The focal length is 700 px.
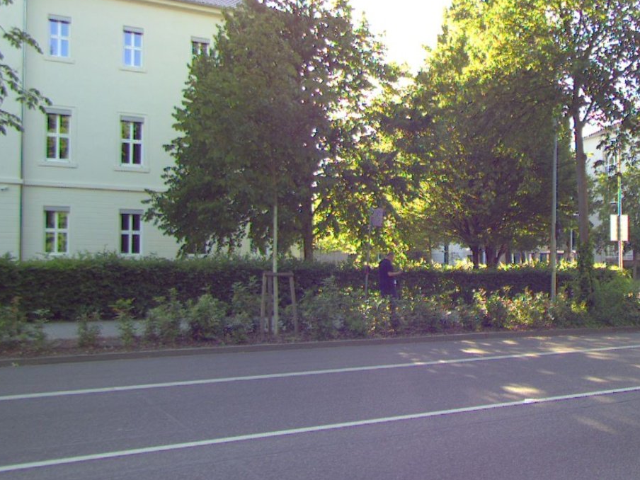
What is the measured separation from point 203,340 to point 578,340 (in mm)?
6957

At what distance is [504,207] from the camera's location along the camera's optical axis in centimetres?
2780

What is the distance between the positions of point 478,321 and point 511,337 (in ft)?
8.30

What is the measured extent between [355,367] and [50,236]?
82.7ft

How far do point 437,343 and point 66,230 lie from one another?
23.4m

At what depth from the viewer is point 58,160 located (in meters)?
31.8

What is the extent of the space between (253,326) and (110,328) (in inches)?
111

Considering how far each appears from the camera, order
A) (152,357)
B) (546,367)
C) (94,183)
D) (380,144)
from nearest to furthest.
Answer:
(546,367) < (152,357) < (380,144) < (94,183)

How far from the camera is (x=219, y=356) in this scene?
446 inches

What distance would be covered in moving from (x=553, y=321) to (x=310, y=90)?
25.9 ft

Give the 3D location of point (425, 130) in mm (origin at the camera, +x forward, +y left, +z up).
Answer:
(25341, -3882, 3851)

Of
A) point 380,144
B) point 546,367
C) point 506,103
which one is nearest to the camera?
point 546,367

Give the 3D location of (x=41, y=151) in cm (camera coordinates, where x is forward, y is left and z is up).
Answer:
(3170, 1185, 364)

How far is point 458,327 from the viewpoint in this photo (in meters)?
15.1

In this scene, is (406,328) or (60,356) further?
(406,328)

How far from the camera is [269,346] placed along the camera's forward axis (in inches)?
494

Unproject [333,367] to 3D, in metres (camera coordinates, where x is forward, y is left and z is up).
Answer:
(9.65, -0.21, -1.69)

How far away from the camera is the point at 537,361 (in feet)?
32.6

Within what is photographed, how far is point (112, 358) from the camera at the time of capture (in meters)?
11.1

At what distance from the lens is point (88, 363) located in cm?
1063

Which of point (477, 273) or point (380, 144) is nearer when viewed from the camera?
point (477, 273)

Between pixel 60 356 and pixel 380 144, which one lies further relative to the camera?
pixel 380 144

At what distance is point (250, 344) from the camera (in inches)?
506
